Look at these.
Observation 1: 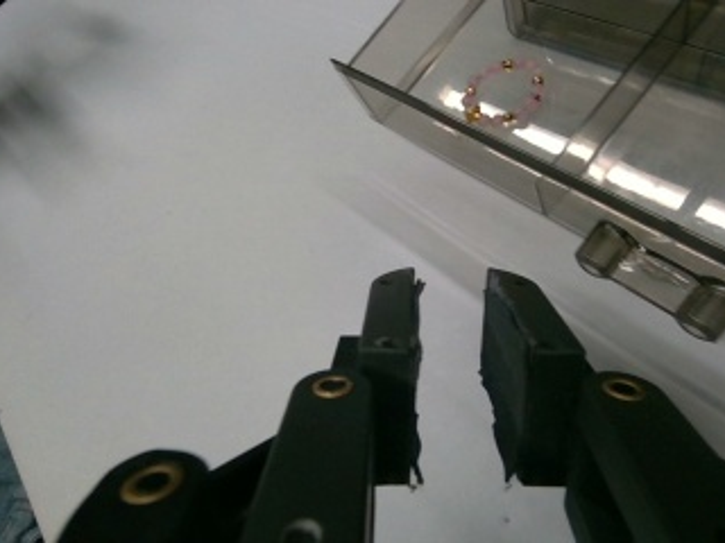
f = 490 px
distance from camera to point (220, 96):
280 mm
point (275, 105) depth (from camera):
256 mm
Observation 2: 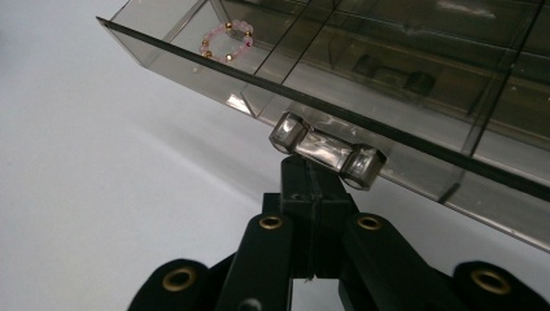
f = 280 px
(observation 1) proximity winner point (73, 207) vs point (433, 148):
point (433, 148)
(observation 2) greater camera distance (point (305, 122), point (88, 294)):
point (88, 294)
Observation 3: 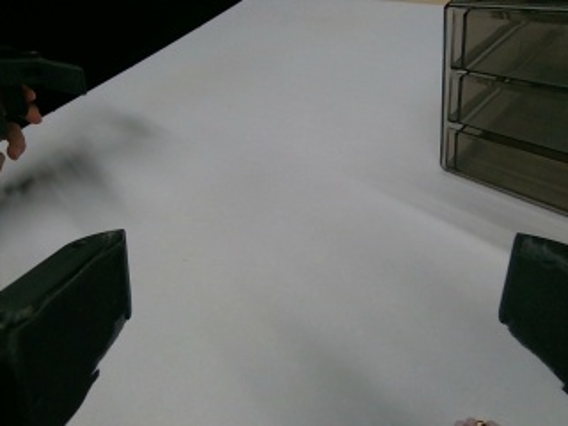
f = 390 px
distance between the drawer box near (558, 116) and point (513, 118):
20 mm
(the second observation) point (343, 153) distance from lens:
80 mm
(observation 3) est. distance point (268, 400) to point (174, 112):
326 mm
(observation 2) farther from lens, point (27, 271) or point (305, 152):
point (27, 271)
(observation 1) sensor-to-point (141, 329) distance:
225 mm
